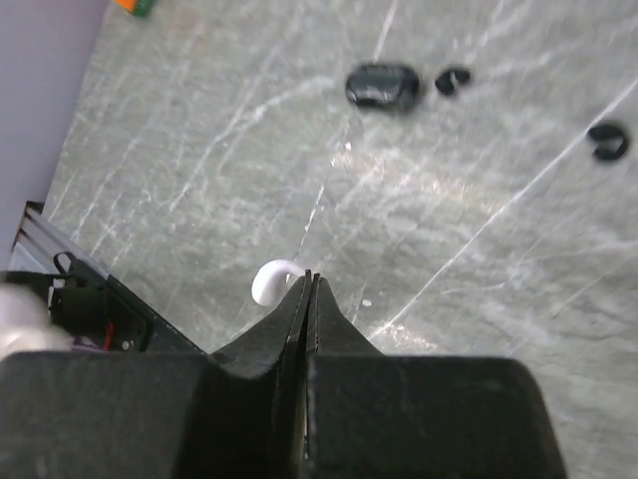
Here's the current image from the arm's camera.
Operator: How far does the surface at (350, 252) sit from the surface at (253, 451)? (Unit: inches)
Robot: 11.6 inches
Operator: How far does the surface at (395, 275) sit from the surface at (490, 461)? (Unit: inches)
Robot: 11.8 inches
Operator: How far does the surface at (246, 253) sit from the surface at (573, 277)? (Unit: inches)
Robot: 11.4 inches
